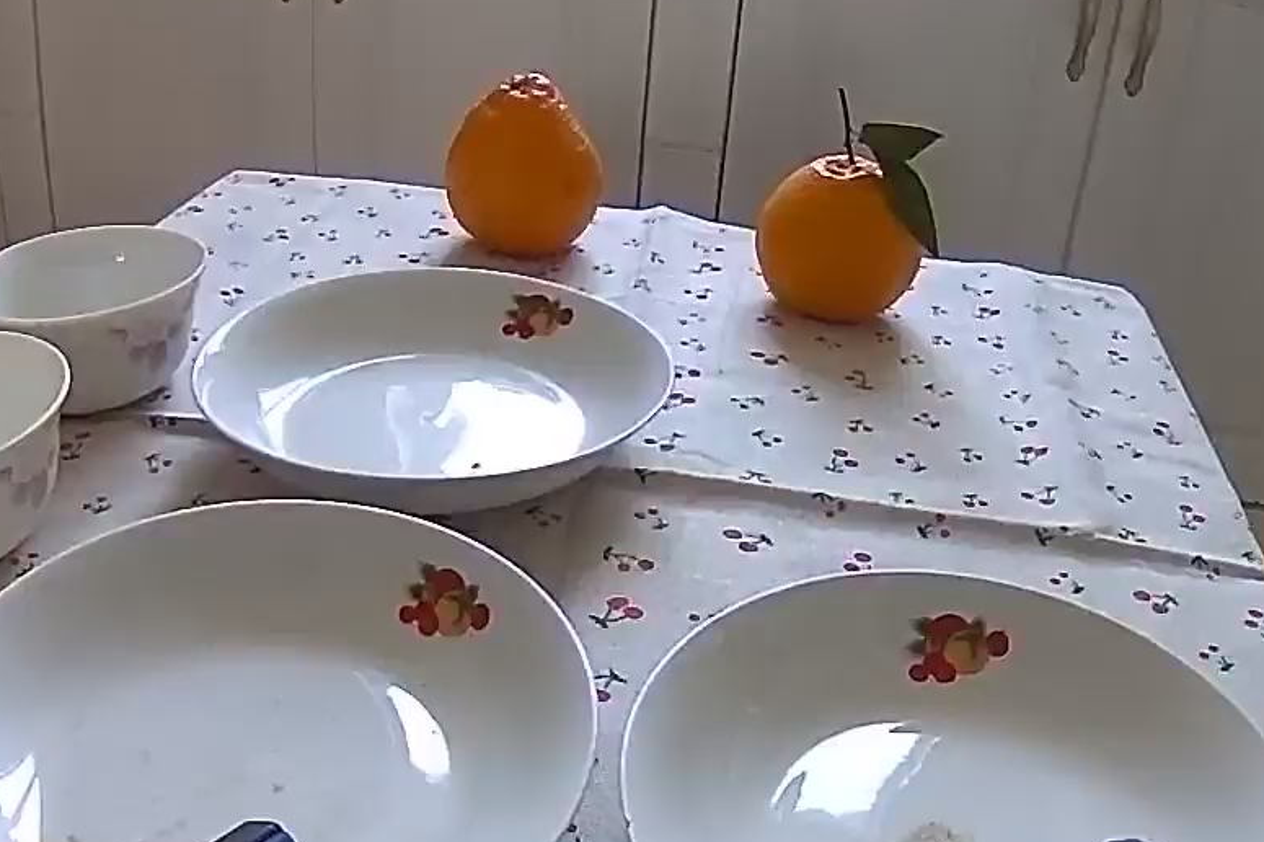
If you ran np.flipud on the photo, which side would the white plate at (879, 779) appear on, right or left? Right.
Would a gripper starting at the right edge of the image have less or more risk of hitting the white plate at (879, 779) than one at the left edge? More.
